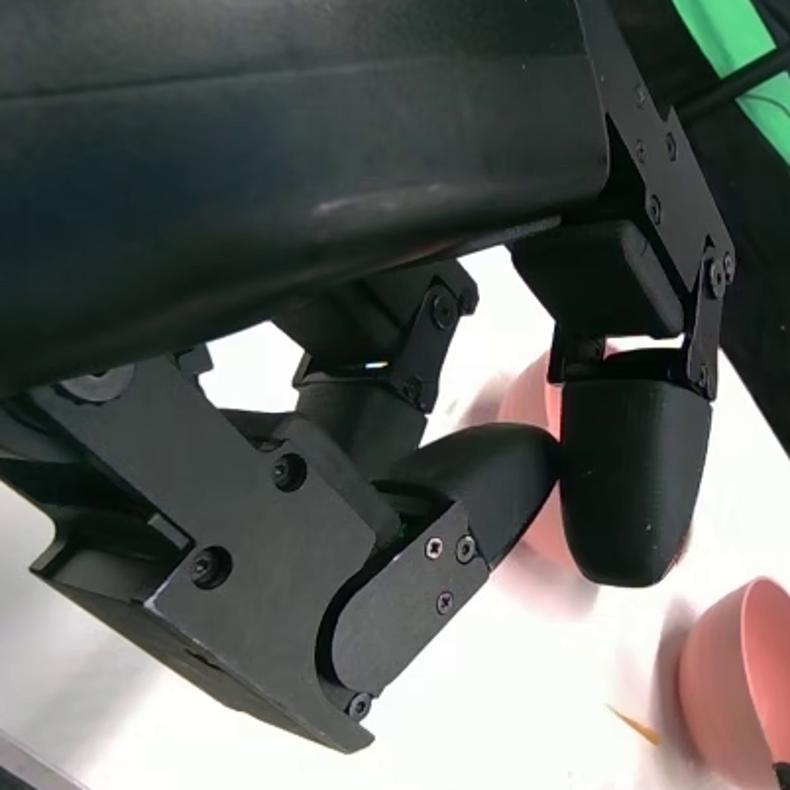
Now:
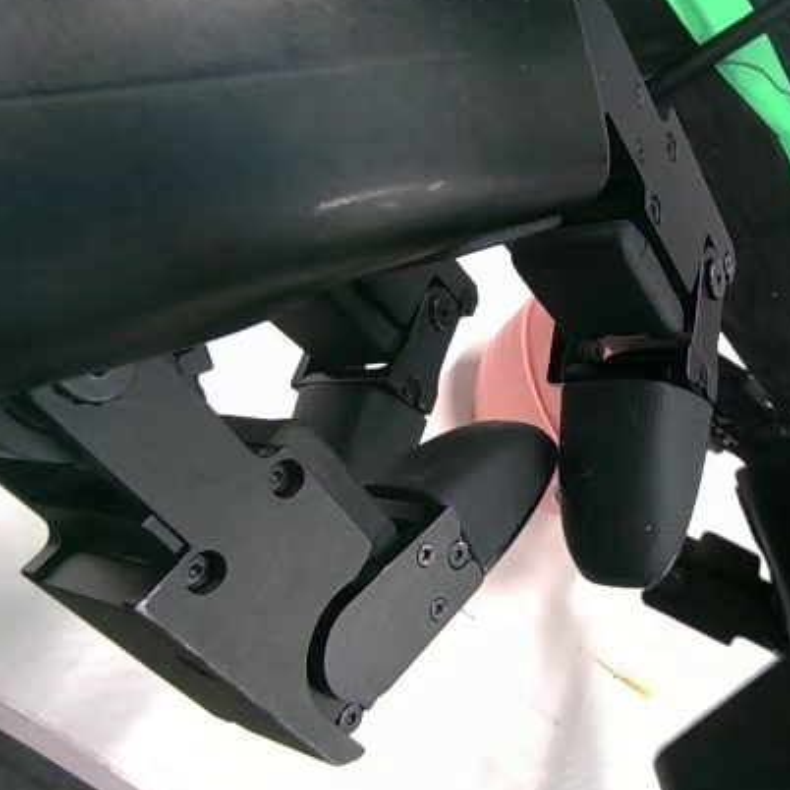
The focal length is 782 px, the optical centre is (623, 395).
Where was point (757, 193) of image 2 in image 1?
[770, 226]
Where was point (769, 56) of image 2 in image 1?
[788, 91]
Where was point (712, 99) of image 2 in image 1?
[730, 131]
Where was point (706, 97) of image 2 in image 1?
[724, 129]
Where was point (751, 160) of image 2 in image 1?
[766, 193]
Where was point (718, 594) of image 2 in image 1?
moved
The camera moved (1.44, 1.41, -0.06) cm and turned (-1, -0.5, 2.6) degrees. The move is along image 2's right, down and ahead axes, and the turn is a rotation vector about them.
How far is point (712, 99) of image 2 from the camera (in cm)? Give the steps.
Match in image 1: (730, 131)
Lens distortion: small
Corrected for the turn = (730, 131) rotated by (1, 0.5, -2.6) degrees = (725, 111)
Parallax in x = 725 - 712 = 13 px
Pixels from centre = 725 - 623 = 102 px
Depth = (focal length · move right - pixels from centre · move ahead) / parallax = (782 · 1.44 - 102 · (-0.06)) / 13 = (1126.08 - (-6.12)) / 13 = 1132.2 / 13 = 87.1 cm
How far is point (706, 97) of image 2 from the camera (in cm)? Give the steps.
Match in image 1: (724, 129)
Lens distortion: small
Corrected for the turn = (724, 129) rotated by (1, 0.5, -2.6) degrees = (719, 109)
Parallax in x = 719 - 706 = 13 px
Pixels from centre = 719 - 623 = 96 px
Depth = (focal length · move right - pixels from centre · move ahead) / parallax = (782 · 1.44 - 96 · (-0.06)) / 13 = (1126.08 - (-5.76)) / 13 = 1131.84 / 13 = 87.1 cm
